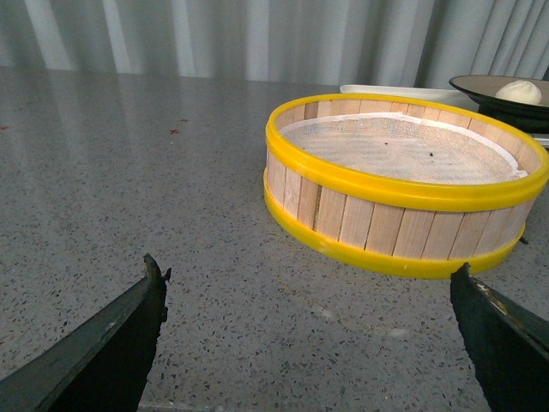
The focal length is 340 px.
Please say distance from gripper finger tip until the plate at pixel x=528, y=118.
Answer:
about 44.2 centimeters
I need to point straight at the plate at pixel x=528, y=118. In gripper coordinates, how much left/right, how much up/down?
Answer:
right 29.5 centimeters; down 3.7 centimeters
